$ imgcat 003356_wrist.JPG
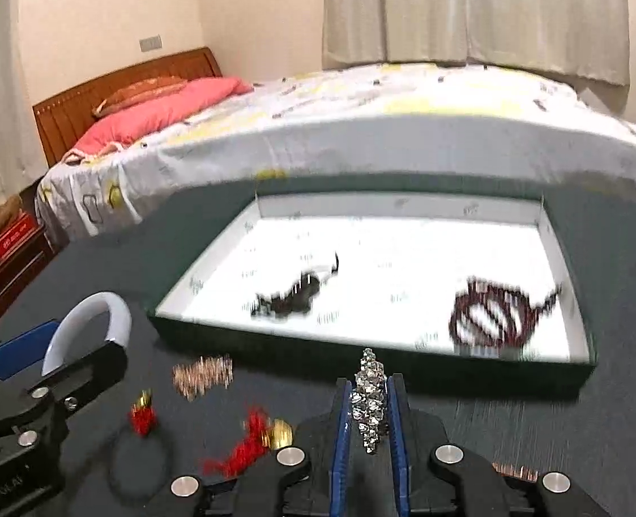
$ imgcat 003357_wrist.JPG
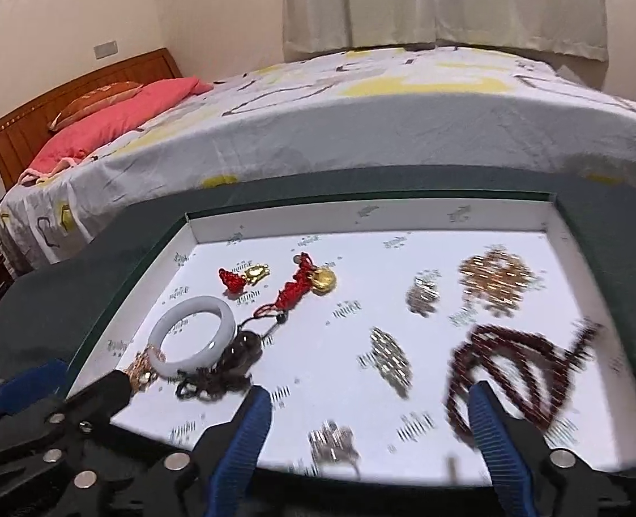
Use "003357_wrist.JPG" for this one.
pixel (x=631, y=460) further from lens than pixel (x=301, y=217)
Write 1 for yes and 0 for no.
0
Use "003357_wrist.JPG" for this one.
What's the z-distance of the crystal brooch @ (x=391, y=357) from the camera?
18.1 cm
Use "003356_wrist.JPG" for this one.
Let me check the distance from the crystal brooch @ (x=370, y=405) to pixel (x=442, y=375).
9.1 cm
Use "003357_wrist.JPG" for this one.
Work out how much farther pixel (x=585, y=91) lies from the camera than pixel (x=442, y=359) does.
27.5 cm
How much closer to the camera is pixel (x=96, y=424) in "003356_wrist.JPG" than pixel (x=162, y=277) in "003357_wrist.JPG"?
7.2 cm
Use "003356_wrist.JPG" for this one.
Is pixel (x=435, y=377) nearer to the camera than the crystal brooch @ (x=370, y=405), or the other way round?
the crystal brooch @ (x=370, y=405)
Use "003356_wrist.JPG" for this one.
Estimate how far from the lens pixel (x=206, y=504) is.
6.0 cm
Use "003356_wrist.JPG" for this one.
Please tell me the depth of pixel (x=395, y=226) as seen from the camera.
35.5 cm
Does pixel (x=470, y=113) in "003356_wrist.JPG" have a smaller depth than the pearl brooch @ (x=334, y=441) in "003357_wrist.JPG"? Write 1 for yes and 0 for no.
0
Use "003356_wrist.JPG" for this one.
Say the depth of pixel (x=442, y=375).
18.7 cm
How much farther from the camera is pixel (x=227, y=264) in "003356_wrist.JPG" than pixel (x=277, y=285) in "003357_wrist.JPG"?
10.7 cm
